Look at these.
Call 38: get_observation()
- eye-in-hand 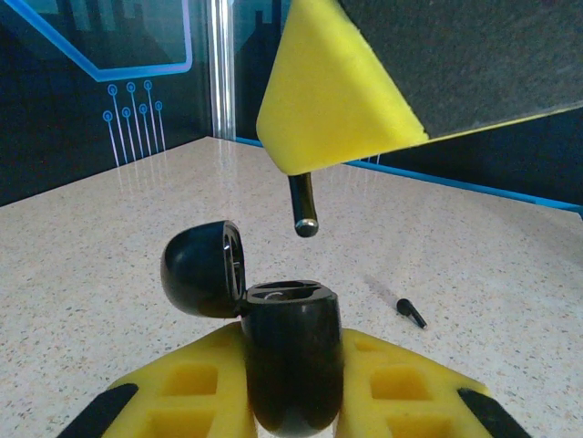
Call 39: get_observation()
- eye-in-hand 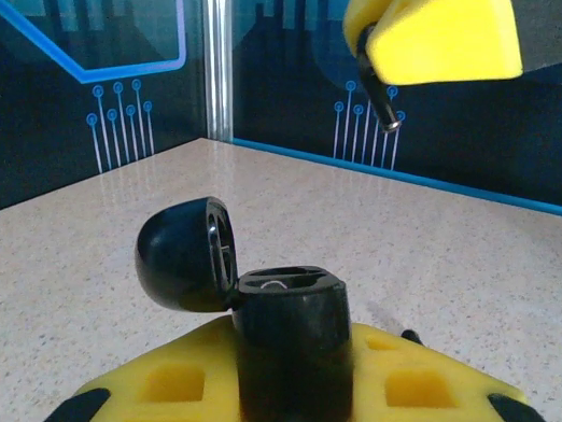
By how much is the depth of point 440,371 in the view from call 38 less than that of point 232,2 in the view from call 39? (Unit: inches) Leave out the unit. 27.5
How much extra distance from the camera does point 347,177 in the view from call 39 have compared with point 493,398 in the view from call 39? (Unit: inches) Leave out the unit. 24.1
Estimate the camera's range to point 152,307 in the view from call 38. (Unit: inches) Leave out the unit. 12.3
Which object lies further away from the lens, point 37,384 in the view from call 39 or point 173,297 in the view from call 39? point 37,384 in the view from call 39
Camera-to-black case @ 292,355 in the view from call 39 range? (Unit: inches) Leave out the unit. 2.5
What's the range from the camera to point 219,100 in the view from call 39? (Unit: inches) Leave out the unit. 32.7
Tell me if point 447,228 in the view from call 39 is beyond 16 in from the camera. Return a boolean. true
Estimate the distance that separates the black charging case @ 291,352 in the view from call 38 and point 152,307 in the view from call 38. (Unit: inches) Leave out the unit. 11.2
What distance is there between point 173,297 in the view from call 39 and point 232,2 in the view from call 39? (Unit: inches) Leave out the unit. 31.7
